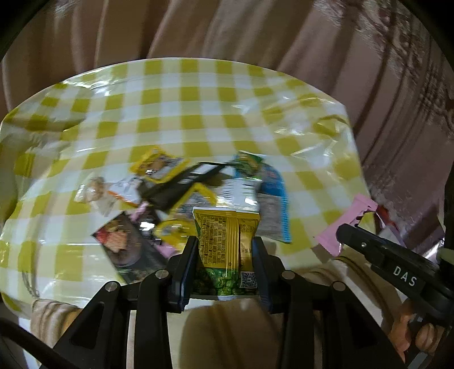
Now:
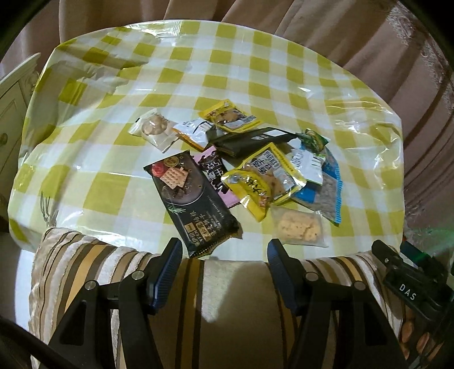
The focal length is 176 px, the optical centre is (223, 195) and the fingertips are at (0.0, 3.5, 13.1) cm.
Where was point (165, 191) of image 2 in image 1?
[111, 255]
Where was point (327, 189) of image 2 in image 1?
[269, 210]
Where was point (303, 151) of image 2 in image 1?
[234, 179]
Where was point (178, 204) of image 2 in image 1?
[124, 265]
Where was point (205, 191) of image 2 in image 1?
[143, 248]
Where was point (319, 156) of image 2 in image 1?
[253, 179]
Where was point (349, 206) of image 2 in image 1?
[301, 218]
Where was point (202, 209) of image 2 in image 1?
[143, 266]
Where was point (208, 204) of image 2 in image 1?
[147, 261]
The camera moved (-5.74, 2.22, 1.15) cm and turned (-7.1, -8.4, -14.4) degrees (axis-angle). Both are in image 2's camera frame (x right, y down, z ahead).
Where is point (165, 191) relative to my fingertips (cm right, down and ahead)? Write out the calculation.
Match in image 1: (111, 255)
Lens distortion: too large to triangulate
Depth ≈ 18.8 cm
Right of the camera ≈ -6.5 cm
Down from the camera ≈ -0.5 cm
Offset = (right, down, depth) − fingertips = (-6.5, -0.5, 18.8) − (0.0, 3.5, 13.1) = (-6.5, -4.0, 5.7) cm
Between the fingers? no
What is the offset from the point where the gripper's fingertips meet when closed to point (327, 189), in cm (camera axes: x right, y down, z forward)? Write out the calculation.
Match in image 1: (269, 210)
Lens distortion: too large to triangulate
Depth ≈ 23.0 cm
Right of the camera ≈ 15.6 cm
Down from the camera ≈ -1.0 cm
Offset = (right, down, depth) − fingertips = (15.6, -1.0, 23.0) − (0.0, 3.5, 13.1) = (15.6, -4.5, 9.9) cm
Between the fingers? no
